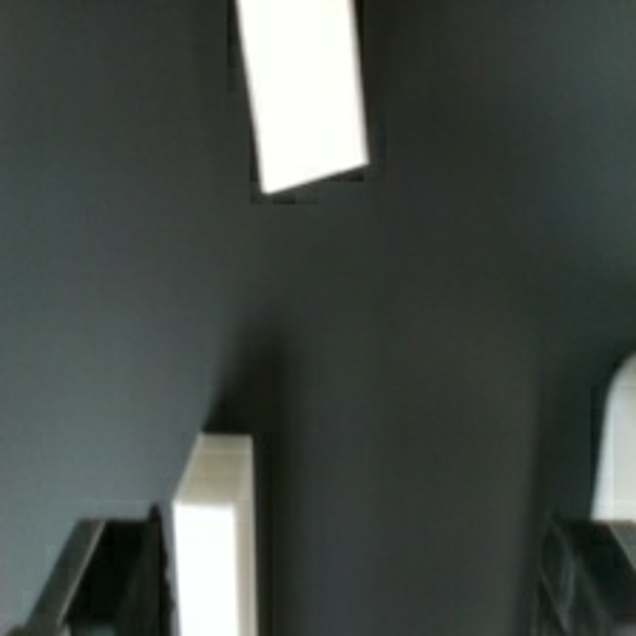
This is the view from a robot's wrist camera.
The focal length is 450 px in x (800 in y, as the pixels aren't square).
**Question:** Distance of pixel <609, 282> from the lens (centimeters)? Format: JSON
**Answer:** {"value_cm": 16.5}

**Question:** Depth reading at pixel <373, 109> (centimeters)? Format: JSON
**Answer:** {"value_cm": 15.8}

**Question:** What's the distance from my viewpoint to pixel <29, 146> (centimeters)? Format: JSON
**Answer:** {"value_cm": 16.4}

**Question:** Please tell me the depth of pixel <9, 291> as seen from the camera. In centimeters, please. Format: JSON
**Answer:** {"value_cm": 17.3}

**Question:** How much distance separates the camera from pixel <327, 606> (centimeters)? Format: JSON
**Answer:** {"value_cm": 18.9}

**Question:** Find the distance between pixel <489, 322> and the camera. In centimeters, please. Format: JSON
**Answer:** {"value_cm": 16.8}

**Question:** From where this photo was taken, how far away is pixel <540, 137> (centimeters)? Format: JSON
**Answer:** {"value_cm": 15.8}

